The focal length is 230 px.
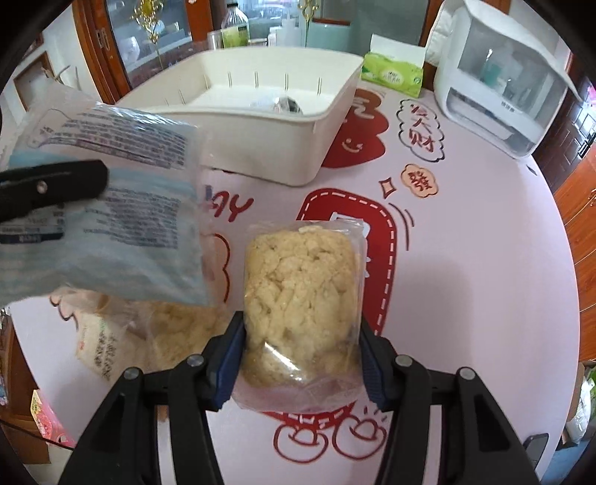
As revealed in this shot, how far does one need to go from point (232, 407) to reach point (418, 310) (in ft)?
0.536

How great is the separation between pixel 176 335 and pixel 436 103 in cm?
58.7

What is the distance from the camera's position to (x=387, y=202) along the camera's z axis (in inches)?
8.34

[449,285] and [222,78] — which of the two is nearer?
[449,285]

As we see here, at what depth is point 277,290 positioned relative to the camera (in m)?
0.102

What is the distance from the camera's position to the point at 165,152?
0.334 ft

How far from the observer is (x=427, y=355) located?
5.87 inches

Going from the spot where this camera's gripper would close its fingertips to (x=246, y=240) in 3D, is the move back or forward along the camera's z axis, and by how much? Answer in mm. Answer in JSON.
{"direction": "forward", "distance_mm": 62}

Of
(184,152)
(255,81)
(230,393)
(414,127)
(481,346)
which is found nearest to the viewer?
(230,393)

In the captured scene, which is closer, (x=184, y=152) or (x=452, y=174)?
(x=184, y=152)

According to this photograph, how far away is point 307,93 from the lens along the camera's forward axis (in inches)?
12.15

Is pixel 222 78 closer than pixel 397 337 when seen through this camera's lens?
No

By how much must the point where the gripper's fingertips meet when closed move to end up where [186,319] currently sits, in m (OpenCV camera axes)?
(-0.074, 0.005, 0.003)

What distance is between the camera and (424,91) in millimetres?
370

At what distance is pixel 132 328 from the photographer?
0.137 m

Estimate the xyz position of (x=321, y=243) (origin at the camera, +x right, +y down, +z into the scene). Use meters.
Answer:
(0.011, -0.007, 0.109)

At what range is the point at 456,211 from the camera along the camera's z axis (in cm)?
21.1

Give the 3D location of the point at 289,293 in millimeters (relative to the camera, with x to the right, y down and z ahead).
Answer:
(-4, 16, 100)

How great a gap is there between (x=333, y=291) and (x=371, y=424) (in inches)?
4.65

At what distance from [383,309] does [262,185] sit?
16.1 cm

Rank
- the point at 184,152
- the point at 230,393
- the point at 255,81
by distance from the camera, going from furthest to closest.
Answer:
the point at 255,81 → the point at 184,152 → the point at 230,393

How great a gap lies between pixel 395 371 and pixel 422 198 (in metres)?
0.205

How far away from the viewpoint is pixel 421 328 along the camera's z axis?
0.159 m

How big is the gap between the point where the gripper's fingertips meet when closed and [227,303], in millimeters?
68

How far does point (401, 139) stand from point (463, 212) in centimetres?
13.3

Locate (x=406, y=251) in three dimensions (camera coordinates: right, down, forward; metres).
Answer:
(0.096, -0.005, 0.188)

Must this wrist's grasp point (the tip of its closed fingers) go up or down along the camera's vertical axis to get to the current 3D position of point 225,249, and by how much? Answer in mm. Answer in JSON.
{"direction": "up", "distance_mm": 42}
